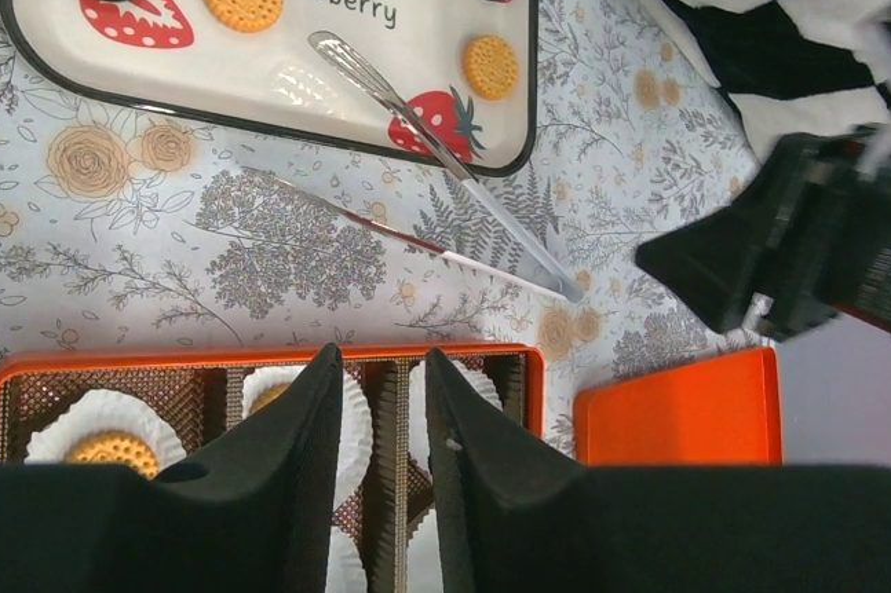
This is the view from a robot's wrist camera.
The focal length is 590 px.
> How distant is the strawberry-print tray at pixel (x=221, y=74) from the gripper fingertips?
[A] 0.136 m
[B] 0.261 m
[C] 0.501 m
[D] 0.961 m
B
